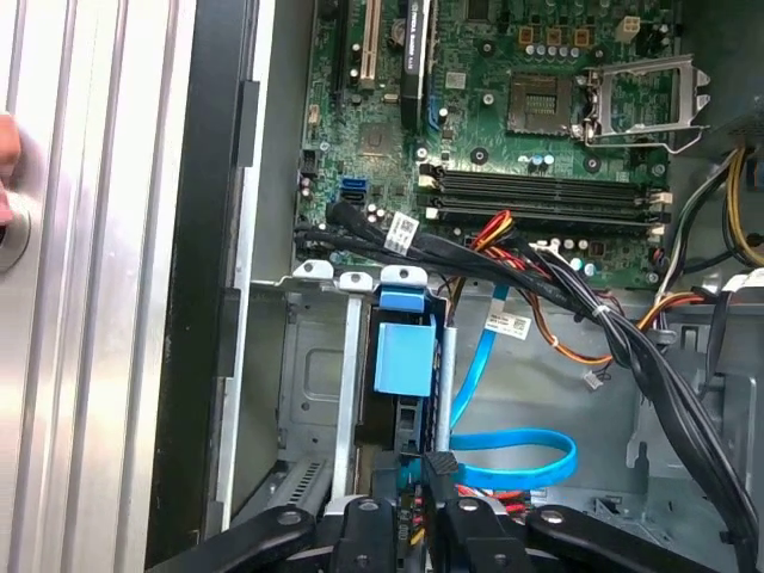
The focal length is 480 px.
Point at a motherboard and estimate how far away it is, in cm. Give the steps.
Position in the image: (451, 108)
Edge pixels: (304, 126), (668, 145)
Apparent span = √((668 − 304)² + (145 − 126)²) = 364 px
Actual span ≈ 23.6 cm
Depth = focal length × actual span ÷ apparent span = 480 × 23.6 ÷ 364 = 31.1 cm
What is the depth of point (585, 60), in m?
0.317
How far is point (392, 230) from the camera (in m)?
0.246
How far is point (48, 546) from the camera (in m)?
0.347
